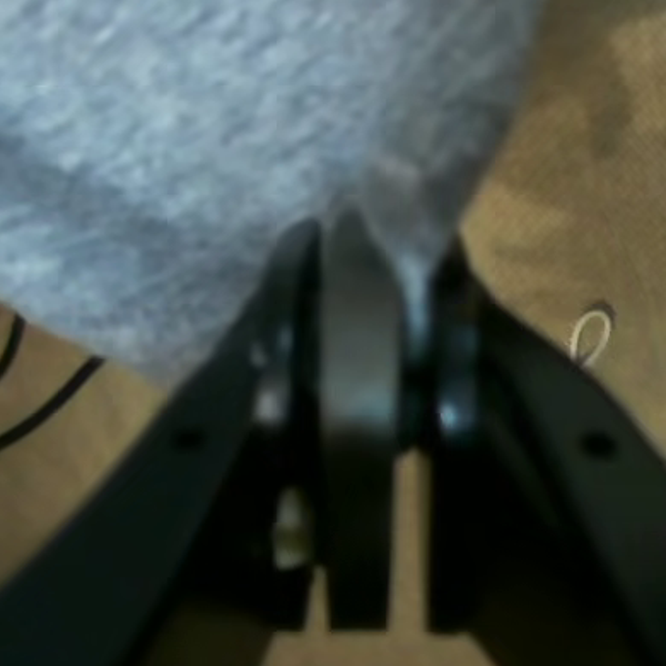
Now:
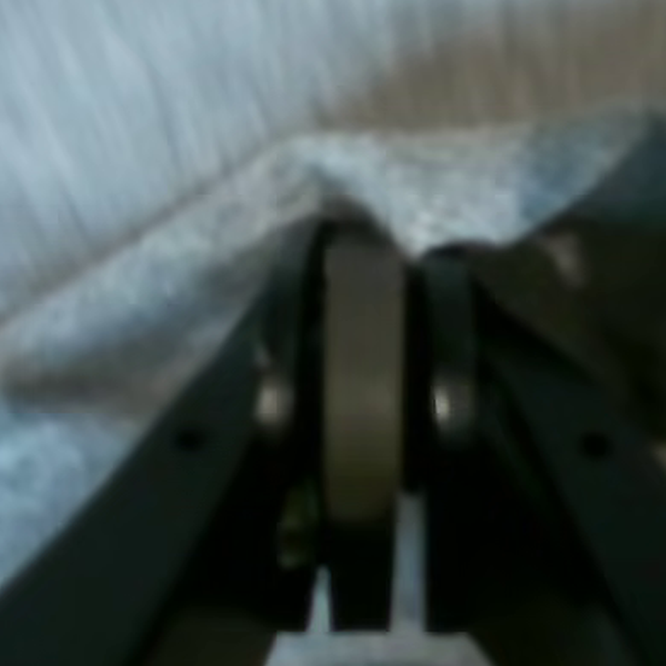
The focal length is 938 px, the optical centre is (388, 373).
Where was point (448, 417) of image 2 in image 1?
on the gripper
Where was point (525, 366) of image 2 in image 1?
on the gripper
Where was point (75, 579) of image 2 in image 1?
on the gripper
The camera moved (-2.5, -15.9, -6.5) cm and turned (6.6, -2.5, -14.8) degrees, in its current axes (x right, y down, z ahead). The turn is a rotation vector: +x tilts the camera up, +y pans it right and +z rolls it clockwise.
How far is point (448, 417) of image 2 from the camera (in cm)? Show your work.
Same point in image 1: it moves with the camera, so can't triangulate
Estimated depth ≈ 8.9 cm
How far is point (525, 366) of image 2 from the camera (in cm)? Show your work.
Same point in image 1: it moves with the camera, so can't triangulate
Estimated depth ≈ 9.1 cm
